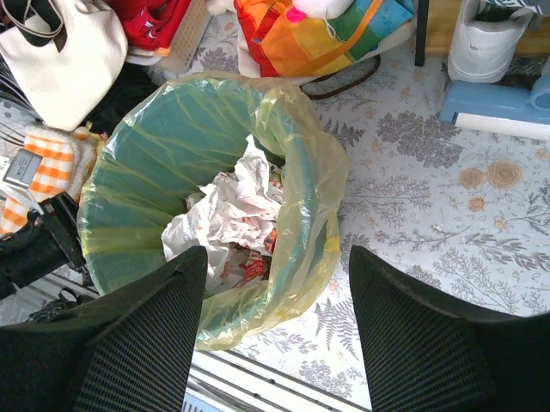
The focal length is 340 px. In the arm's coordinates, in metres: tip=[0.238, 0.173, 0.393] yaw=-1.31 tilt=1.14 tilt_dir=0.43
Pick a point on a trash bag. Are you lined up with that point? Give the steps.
Trash bag: pixel (184, 136)
Spot straight below the gripper: (371, 276)
Gap right in the image ≈ -0.171 m
Gap up in the image ≈ 0.154 m
Image right, in the arm's axes = (cos(yaw), sin(yaw)) = (cos(-1.31), sin(-1.31)) = (0.258, -0.966)
Image up, in the arm's axes = (-sin(yaw), cos(yaw)) = (0.966, 0.258)
Move = gap right * image right + gap up * image up = -0.171 * (0.258, -0.966) + 0.154 * (0.966, 0.258) = (0.105, 0.205) m
Target = tip + move = (0.238, 0.173) + (0.105, 0.205) = (0.343, 0.378) m
Distance to move = sqrt(0.105^2 + 0.205^2) = 0.230 m
Lined up (within 0.02 m)? 0.230 >= 0.02, so no
